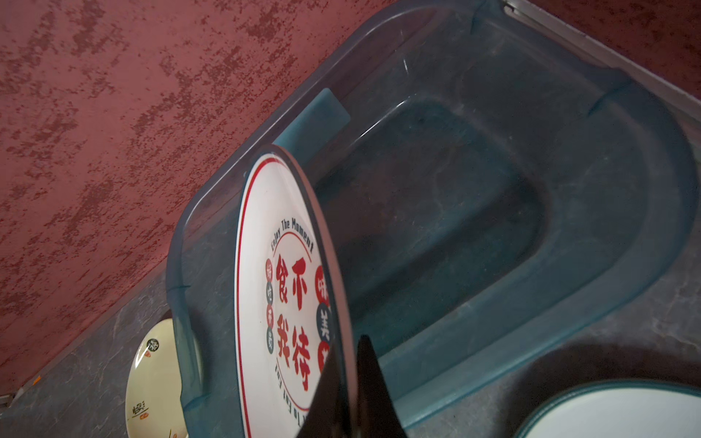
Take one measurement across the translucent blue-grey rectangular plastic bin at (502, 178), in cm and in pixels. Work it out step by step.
Physical size ≈ 25.0 cm
Edge pixels: (312, 74), (492, 379)
Apparent size = √((492 - 312)² + (379 - 74)²) = 354 px
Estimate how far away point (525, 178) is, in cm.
20.7
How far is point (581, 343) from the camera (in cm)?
17.2
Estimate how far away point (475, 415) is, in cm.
18.7
